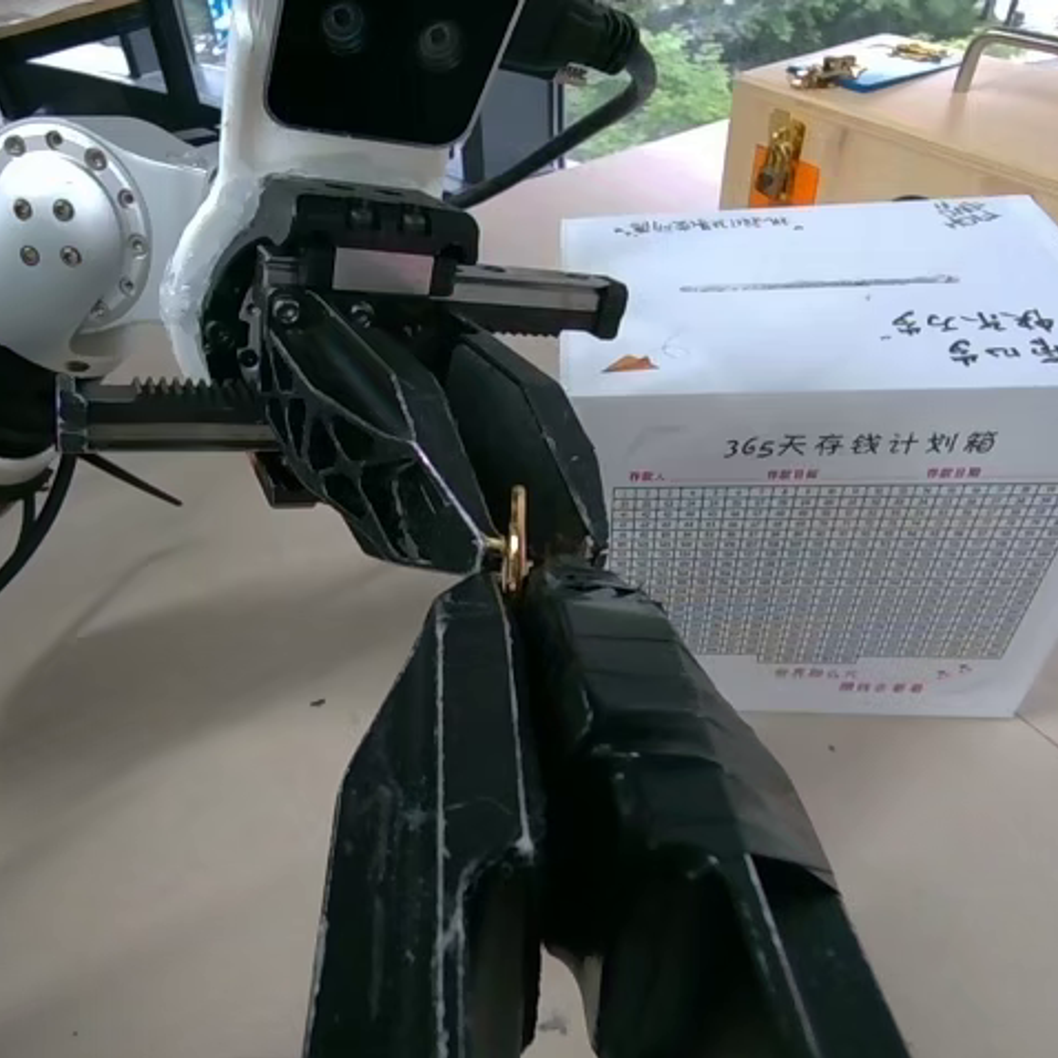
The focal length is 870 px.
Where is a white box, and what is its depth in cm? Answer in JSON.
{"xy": [853, 465], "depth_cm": 25.0}
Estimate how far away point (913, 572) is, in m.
0.27
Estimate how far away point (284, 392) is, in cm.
14.4
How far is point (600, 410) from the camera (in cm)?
24.6
